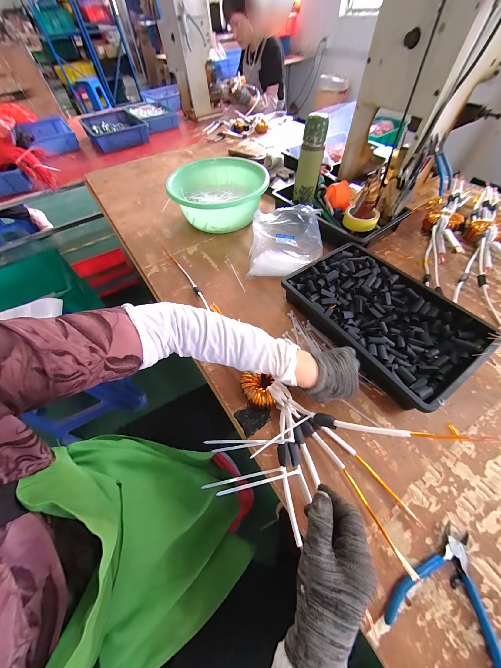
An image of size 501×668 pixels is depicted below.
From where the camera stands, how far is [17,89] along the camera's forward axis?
1214 mm

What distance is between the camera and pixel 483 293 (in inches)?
21.26

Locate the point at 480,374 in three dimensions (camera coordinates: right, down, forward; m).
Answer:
(0.453, 0.079, 0.431)

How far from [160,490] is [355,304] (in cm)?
54.5

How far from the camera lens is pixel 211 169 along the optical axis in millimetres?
757

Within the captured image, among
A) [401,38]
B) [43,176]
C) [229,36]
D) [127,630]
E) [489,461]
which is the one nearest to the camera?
[127,630]

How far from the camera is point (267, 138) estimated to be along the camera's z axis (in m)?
1.239

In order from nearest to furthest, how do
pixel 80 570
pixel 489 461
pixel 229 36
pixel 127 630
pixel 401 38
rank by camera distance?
1. pixel 80 570
2. pixel 127 630
3. pixel 489 461
4. pixel 401 38
5. pixel 229 36

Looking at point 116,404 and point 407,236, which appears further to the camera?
point 116,404

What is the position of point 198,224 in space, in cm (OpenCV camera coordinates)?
(-16.1, -34.2, 68.2)

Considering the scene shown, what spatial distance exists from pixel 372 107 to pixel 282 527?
147.6 cm

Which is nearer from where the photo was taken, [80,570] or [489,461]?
[80,570]

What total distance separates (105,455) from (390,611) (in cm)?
48.1

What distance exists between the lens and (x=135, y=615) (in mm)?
324

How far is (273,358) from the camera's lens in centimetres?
31.4

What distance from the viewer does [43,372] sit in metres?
0.189

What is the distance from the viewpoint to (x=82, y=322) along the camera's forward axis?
0.222 metres

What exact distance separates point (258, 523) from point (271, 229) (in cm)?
108.1

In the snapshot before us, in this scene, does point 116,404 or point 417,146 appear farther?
point 116,404

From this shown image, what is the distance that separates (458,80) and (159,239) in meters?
0.855

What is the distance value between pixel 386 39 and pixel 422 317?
71.5 centimetres

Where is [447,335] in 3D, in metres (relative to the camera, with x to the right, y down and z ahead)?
(0.396, 0.004, 0.440)

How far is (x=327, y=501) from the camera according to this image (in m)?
0.240
